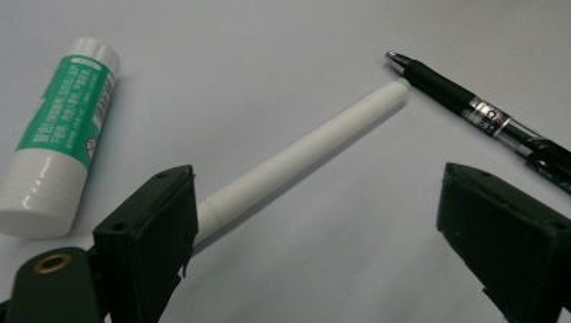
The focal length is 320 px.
Query: What's the z-distance of the green label seen at column 54, row 140 from the camera (millimeters)? Digits only.
Result: 121
Query: What's the z-distance of the slim white cylindrical pen seen at column 310, row 144 from the camera (millimeters)? Digits only.
Result: 141
Query: What's the z-distance of the black retractable ballpoint seen at column 484, row 115 from the camera (millimeters)? Digits only.
Result: 155
Query: What's the z-distance of the spot at column 331, row 42 from the camera (millimeters)? Digits only.
Result: 199
Query: What's the z-distance of the spot at column 410, row 239 from the camera (millimeters)? Digits only.
Result: 127
Query: What's the z-distance of the spot at column 192, row 12 from the camera (millimeters)? Digits only.
Result: 217
Query: Tell which is farther away: the spot at column 148, row 64 or the spot at column 382, row 243.
Result: spot at column 148, row 64
Query: Need depth of the spot at column 241, row 240 from the camera. (Unit: millimeters) Digits only.
Result: 125
